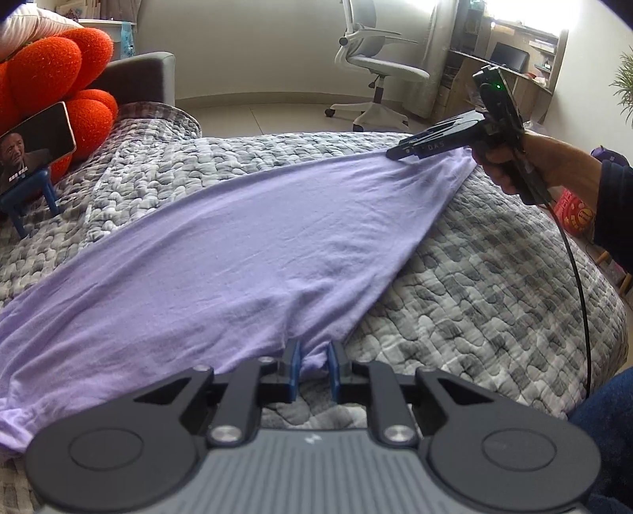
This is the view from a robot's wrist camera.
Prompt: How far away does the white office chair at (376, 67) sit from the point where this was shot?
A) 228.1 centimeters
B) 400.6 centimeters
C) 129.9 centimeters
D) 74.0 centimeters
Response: C

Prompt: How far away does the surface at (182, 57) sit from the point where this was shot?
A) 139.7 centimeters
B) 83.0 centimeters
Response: A

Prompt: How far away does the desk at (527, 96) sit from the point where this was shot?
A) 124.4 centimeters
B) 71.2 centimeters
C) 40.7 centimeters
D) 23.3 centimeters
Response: A

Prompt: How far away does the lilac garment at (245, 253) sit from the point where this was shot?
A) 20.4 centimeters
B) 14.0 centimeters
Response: A

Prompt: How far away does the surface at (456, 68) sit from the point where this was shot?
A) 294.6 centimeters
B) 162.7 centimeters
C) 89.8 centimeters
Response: B

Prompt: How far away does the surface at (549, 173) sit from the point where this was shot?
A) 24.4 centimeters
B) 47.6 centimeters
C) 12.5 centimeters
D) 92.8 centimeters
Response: A

